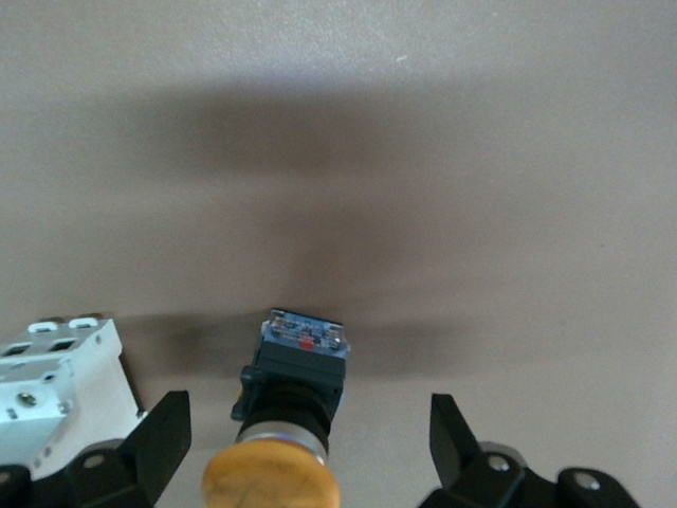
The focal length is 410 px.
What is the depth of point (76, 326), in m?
0.167
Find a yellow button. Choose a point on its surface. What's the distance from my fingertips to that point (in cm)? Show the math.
Where the fingertips would meet: at (314, 404), depth ~ 16.4 cm
Yellow button: at (270, 482), depth ~ 10.7 cm
Forward = object depth - fingertip depth = 10.7 - 16.4 = -5.7 cm
Right of the fingertips ~ -0.8 cm
Down from the fingertips ~ 0.0 cm
Straight-line distance = sqrt(forward**2 + right**2 + down**2) = sqrt((-5.7)**2 + (-0.8)**2 + 0.0**2) = 5.8 cm
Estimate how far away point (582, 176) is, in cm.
15.9
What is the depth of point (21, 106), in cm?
14.0
